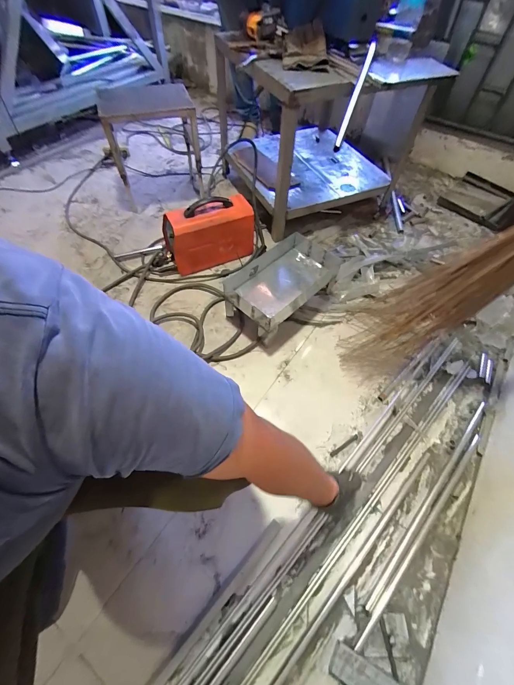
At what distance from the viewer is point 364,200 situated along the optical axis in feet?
4.481

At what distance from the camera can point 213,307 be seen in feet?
3.657

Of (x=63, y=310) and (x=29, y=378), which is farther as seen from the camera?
(x=63, y=310)

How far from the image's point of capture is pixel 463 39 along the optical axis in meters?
1.239

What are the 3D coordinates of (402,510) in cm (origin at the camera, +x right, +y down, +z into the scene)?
(37.3, 43.0, 77.1)

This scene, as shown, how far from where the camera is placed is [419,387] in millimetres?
954

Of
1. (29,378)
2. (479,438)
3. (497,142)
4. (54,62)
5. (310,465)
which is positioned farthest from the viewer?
(54,62)

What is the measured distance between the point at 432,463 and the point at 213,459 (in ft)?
2.522

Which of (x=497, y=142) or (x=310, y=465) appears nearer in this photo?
(x=310, y=465)

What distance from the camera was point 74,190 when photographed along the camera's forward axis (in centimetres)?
143.0

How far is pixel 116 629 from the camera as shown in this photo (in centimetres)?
63.2

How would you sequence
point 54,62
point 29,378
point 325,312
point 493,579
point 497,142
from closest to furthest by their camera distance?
point 29,378 → point 493,579 → point 325,312 → point 497,142 → point 54,62

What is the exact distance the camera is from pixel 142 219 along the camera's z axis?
1.374 metres

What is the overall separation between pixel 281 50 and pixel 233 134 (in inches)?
40.30

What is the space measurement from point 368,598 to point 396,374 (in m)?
0.595

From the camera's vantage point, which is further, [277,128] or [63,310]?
[277,128]

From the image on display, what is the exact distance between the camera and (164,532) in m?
0.732

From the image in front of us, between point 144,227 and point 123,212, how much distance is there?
13.8 cm

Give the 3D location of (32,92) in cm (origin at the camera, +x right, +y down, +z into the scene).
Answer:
(-121.0, -135.2, 162.8)

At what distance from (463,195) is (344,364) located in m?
1.224

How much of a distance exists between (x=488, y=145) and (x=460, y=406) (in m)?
1.359

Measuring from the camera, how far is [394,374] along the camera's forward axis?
97.8 centimetres

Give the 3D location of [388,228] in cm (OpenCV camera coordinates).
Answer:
(59.9, -52.1, 137.8)
